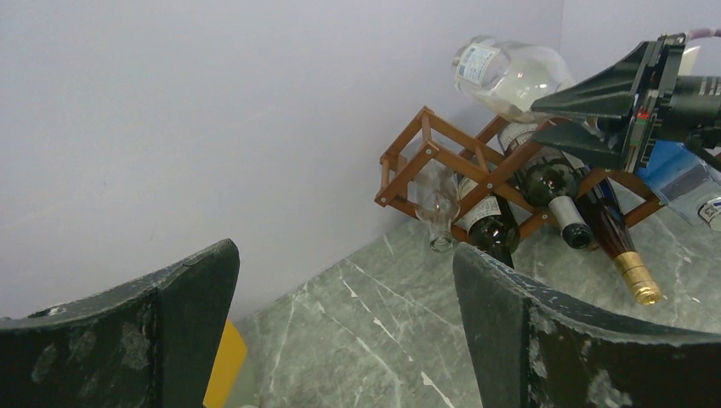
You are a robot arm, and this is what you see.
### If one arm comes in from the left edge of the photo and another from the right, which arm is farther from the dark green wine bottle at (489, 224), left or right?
left

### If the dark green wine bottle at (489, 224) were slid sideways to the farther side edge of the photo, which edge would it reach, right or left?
left

